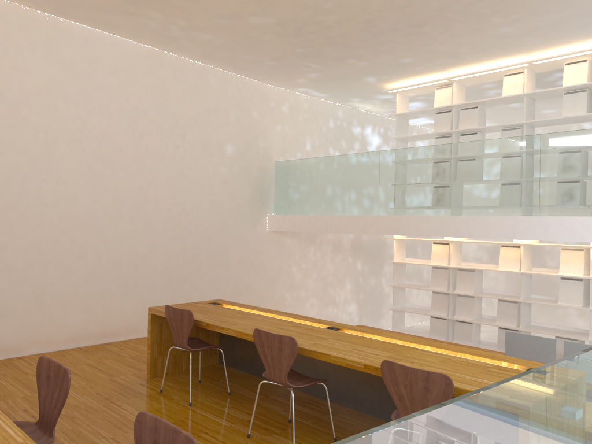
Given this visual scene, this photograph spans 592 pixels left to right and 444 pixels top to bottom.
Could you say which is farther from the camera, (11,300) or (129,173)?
(129,173)

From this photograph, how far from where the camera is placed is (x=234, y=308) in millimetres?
4559

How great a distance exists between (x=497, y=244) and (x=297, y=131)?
518cm

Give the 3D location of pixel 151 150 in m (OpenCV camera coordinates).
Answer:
(-1.69, -0.84, 5.98)

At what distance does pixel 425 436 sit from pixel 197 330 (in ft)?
11.2

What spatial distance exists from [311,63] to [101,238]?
322 centimetres

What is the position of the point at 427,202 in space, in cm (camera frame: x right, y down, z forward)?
(143, -21, 559)

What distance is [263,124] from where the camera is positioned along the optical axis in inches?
284

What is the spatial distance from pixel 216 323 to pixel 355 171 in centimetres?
316

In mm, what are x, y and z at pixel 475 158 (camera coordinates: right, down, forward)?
(1825, -643, 5211)

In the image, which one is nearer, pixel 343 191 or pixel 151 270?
pixel 151 270

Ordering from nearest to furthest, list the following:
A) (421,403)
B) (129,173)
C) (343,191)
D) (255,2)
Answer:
(421,403) < (255,2) < (129,173) < (343,191)

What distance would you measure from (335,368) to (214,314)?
1.05 meters

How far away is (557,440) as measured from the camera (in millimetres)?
2234

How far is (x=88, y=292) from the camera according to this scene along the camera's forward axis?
5475 millimetres

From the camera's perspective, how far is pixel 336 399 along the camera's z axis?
3.86m

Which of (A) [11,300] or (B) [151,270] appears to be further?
(B) [151,270]

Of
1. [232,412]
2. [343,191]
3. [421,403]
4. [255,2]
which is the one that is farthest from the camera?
[343,191]

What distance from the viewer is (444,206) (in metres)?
5.45

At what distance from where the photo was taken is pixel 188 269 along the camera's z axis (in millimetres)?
6359

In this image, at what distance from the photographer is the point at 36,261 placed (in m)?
5.10

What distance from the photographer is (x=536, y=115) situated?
8.93 metres

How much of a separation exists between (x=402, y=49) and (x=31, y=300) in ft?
15.4
